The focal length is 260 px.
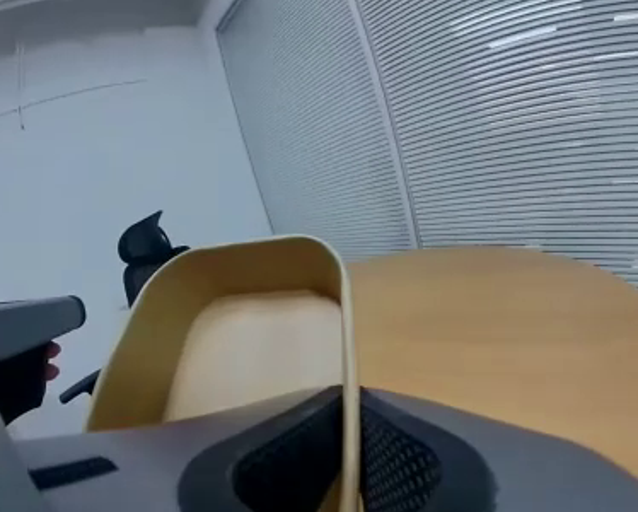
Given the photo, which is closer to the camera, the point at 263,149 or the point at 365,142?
the point at 365,142

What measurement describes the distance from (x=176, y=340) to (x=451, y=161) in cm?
92.0

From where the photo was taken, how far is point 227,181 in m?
1.732

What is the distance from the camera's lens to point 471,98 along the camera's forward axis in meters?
0.659

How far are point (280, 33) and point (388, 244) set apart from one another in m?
1.229

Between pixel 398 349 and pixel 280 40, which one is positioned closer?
pixel 398 349

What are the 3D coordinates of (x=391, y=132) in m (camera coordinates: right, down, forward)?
(0.268, -0.479, 0.912)

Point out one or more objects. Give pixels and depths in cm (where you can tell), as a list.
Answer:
- container (234,328)
- round table (543,328): 31.4 cm

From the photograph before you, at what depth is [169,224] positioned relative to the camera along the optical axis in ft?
5.193

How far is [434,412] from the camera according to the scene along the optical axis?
0.061 meters

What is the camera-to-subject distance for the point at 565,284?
0.383 metres

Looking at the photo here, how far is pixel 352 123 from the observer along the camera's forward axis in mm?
1033

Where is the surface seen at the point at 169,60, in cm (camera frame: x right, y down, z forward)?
(-112.3, -140.8, 153.2)

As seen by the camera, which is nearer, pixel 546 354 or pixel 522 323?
pixel 546 354

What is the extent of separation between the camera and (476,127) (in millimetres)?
684

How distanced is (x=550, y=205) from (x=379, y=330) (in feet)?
2.182

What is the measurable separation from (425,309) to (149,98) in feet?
6.841

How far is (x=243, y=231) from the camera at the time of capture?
1783mm
